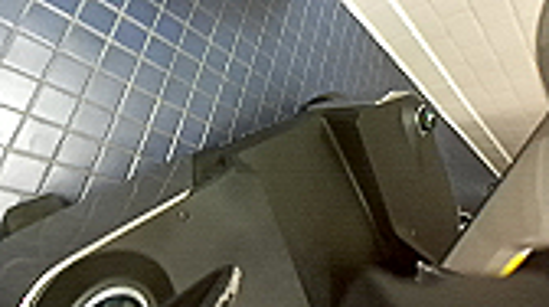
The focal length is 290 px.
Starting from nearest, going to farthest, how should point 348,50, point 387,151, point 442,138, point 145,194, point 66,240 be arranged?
1. point 66,240
2. point 145,194
3. point 387,151
4. point 348,50
5. point 442,138

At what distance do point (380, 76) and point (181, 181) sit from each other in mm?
863

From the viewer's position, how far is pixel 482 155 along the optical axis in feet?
5.174

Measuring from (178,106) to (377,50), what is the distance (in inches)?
28.46

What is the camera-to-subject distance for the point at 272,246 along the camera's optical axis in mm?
308

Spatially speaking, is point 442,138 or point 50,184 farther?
point 442,138

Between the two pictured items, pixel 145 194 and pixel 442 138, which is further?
pixel 442 138

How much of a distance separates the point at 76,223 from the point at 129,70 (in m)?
0.321

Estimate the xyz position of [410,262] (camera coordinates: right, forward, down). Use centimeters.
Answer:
(21.5, 44.8, 15.7)

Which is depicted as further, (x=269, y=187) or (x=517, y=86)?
(x=517, y=86)

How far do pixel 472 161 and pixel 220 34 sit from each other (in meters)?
1.511

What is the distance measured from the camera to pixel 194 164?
336mm

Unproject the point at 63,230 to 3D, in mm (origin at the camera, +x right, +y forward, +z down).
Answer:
(-178, 251, 60)

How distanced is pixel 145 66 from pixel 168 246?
37.5 centimetres

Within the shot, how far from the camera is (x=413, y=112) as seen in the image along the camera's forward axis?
20.04 inches

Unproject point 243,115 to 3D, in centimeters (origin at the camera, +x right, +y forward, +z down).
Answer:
(-5.7, 62.2, -9.6)

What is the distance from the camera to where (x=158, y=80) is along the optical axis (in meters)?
0.517

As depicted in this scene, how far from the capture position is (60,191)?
1.402 feet

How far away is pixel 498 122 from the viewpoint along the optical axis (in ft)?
4.107

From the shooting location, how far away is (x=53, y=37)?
437mm

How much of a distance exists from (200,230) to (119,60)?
36.9cm

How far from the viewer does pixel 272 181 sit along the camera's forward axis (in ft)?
1.240

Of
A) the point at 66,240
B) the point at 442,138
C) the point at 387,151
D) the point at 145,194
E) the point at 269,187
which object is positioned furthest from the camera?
the point at 442,138
